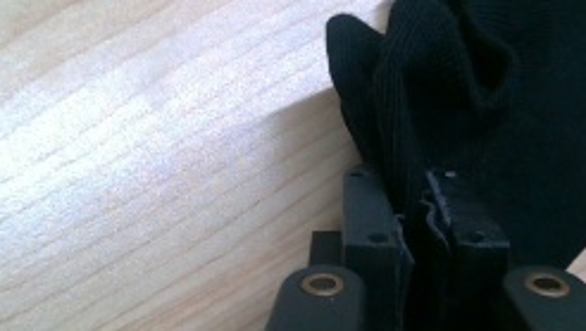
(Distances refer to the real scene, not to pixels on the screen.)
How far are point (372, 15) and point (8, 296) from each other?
10.9 centimetres

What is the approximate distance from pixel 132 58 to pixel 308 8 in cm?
4.6

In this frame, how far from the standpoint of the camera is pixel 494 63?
0.130 m

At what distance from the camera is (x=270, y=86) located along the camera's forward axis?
0.432ft

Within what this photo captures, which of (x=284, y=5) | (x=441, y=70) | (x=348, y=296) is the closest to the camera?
(x=348, y=296)

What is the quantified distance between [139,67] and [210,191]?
0.108ft

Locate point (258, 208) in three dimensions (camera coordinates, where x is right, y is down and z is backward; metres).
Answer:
(-0.008, 0.010, -0.125)

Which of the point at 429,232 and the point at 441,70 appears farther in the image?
the point at 441,70

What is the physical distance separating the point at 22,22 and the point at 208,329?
7.9cm

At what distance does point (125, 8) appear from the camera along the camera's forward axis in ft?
0.419

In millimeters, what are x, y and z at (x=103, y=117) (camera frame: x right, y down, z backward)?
(-42, -10, -121)

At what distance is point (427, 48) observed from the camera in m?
0.110

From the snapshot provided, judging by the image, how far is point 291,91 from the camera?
13.3 cm

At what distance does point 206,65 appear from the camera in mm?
129

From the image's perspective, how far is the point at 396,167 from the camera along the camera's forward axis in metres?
0.099

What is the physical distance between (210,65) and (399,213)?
6.2 centimetres

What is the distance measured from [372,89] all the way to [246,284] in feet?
0.173

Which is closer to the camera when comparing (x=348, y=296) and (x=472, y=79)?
(x=348, y=296)

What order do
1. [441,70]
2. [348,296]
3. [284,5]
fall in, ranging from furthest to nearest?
1. [284,5]
2. [441,70]
3. [348,296]

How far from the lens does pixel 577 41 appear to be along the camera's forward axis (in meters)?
0.148

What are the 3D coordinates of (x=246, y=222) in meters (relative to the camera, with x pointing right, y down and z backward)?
(-0.011, 0.014, -0.123)

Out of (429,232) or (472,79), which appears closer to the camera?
(429,232)

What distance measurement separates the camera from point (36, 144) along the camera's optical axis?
117 mm
